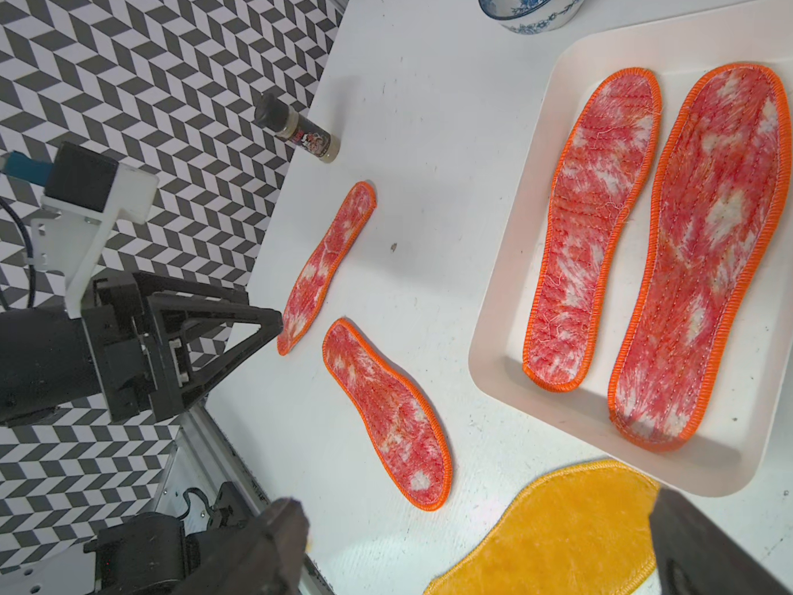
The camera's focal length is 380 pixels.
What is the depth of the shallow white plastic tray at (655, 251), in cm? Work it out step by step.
Real size ≈ 27.8 cm
Edges: (604, 450), (719, 8)
Size in pixels = √((719 − 604)² + (450 − 8)²) = 457 px
Distance from the camera = focal length × real size ÷ size in pixels = 380 × 27.8 ÷ 457 = 23.1 cm
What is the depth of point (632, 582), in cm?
23.2
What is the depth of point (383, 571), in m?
0.346
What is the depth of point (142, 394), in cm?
21.7
